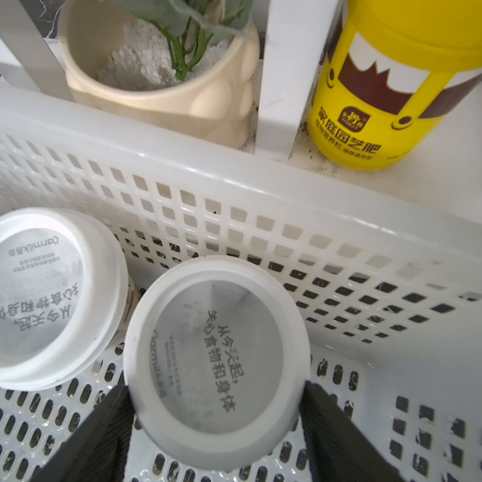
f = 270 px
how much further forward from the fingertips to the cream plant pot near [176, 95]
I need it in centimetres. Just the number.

6.6

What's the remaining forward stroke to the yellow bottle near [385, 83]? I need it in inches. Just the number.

3.0

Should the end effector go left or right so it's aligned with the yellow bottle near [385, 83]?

right

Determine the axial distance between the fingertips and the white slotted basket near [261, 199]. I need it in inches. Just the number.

1.1

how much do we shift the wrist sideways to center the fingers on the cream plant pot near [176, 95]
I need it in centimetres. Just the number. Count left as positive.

1.8

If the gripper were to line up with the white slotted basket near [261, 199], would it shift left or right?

right

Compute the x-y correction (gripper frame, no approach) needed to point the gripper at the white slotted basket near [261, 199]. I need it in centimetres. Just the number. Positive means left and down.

(-1.4, -5.9)

